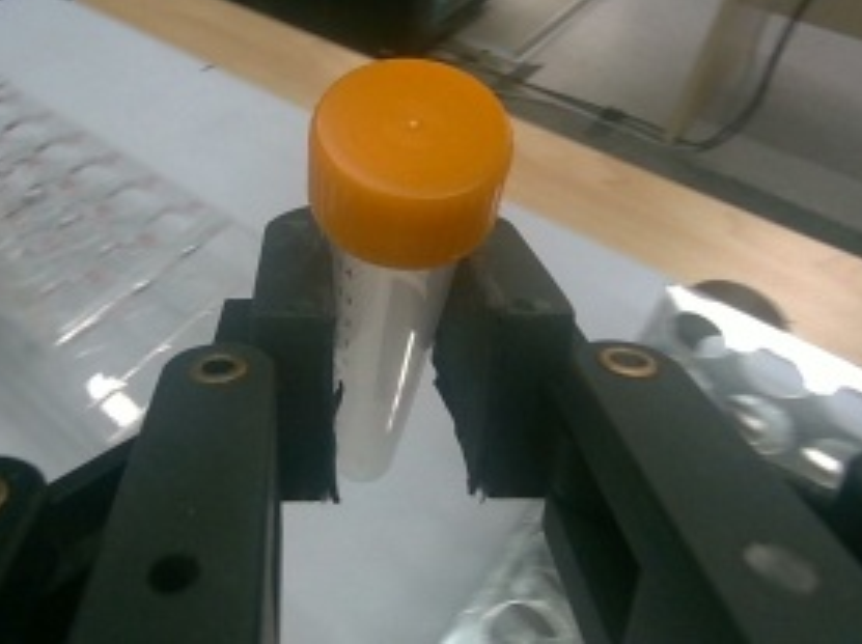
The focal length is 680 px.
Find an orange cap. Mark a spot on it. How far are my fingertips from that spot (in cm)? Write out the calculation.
Where the fingertips would meet: at (388, 309), depth ≈ 11.2 cm
Orange cap: at (412, 122), depth ≈ 6.1 cm
Ahead = object depth - fingertip depth = 6.1 - 11.2 = -5.1 cm
Right of the fingertips ≈ -0.2 cm
Down from the fingertips ≈ -2.0 cm
Straight-line distance = √(ahead² + right² + down²) = √((-5.1)² + (-0.2)² + (-2.0)²) = 5.5 cm
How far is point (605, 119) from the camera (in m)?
1.615
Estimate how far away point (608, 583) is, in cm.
6.6
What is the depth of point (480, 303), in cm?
7.7
